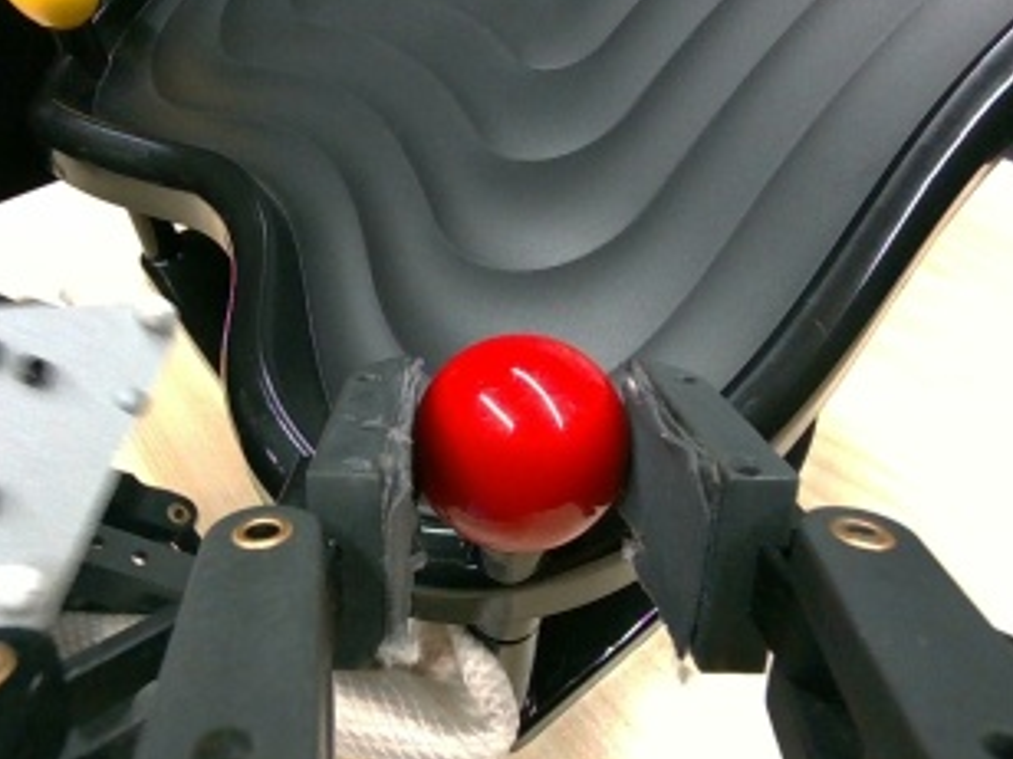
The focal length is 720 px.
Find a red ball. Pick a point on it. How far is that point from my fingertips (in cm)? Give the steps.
Where the fingertips would meet: at (516, 415), depth ≈ 11.2 cm
Red ball: at (521, 415), depth ≈ 9.0 cm
Ahead = object depth - fingertip depth = 9.0 - 11.2 = -2.2 cm
Right of the fingertips ≈ -0.1 cm
Down from the fingertips ≈ -0.1 cm
Total distance = sqrt(ahead^2 + right^2 + down^2) = sqrt((-2.2)^2 + (-0.1)^2 + (-0.1)^2) = 2.2 cm
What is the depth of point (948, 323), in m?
0.31
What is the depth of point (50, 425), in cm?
9.4
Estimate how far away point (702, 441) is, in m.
0.08
